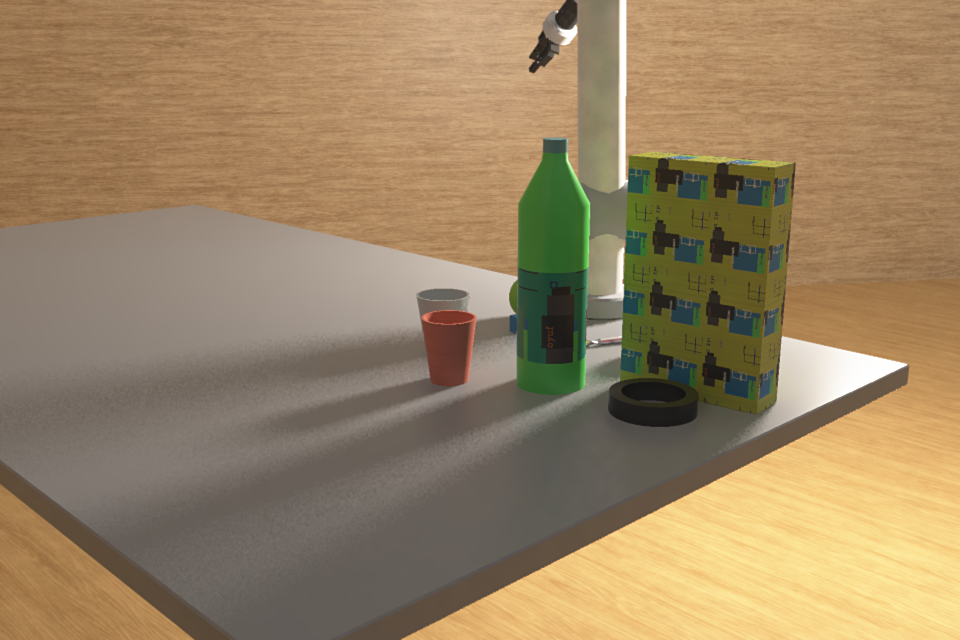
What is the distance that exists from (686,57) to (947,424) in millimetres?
2157

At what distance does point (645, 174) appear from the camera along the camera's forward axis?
1250mm

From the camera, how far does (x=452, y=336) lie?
1.297m

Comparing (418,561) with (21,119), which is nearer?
(418,561)

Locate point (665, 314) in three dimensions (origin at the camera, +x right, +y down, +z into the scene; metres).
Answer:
(0.227, -0.007, 1.273)

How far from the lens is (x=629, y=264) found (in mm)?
1290

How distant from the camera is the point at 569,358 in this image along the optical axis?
1.284 metres

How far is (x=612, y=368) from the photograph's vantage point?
139.5 cm

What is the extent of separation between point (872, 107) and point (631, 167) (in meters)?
4.120

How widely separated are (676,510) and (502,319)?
4.097ft

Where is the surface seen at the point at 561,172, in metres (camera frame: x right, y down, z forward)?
(0.097, -0.176, 1.242)

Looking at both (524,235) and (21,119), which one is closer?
(524,235)

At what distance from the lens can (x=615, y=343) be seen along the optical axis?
150.5 centimetres

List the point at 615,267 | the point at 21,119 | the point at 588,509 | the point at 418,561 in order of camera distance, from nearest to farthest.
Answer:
the point at 418,561 → the point at 588,509 → the point at 615,267 → the point at 21,119

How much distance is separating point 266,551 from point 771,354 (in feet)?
2.112

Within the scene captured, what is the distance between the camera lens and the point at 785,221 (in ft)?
3.921

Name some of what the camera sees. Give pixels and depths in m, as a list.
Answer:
- bottle (552, 277): 1.252 m
- cup (449, 345): 1.301 m

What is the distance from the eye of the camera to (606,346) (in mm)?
1493
